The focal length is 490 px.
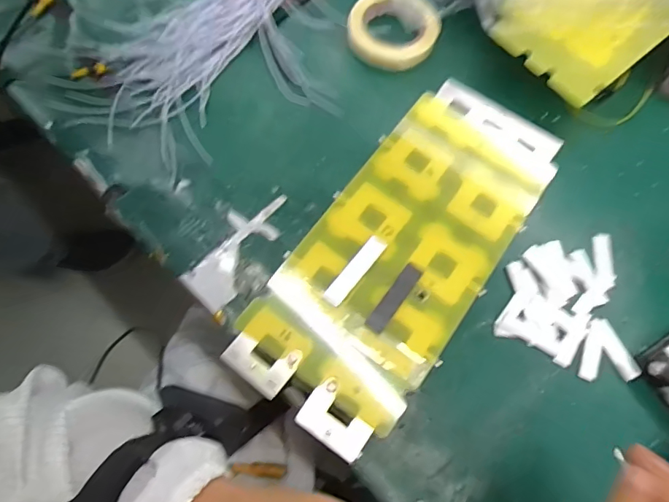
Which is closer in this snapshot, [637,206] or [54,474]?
[54,474]

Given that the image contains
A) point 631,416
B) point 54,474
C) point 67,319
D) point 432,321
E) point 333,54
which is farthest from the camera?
point 67,319

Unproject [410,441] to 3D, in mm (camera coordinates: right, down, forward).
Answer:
(73, 184, 469)

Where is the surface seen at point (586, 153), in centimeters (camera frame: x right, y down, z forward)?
(30.9, -11.9, 59.4)

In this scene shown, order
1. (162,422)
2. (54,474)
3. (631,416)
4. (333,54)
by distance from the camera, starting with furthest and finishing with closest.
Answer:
(333,54), (631,416), (162,422), (54,474)

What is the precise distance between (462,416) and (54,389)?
14.38 inches

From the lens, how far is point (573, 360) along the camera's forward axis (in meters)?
0.50

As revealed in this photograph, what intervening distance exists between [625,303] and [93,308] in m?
1.16

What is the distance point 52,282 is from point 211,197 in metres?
0.81

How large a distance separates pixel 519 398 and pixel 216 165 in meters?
0.41

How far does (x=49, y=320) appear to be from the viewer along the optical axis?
118.4 centimetres

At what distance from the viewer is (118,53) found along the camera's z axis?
2.052ft

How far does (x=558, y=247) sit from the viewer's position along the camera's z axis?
543 millimetres

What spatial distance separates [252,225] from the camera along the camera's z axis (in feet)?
1.79

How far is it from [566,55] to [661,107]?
0.19 metres

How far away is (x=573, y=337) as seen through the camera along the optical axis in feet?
1.68

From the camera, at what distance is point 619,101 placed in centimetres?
62.5

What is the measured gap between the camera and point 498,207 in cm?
41.1

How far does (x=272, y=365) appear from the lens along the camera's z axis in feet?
1.17

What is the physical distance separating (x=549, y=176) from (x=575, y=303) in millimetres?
178

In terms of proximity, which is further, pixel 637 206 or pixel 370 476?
pixel 637 206

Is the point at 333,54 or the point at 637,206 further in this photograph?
the point at 333,54

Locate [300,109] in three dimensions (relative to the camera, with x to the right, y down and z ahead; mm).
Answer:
(-42, -172, 592)
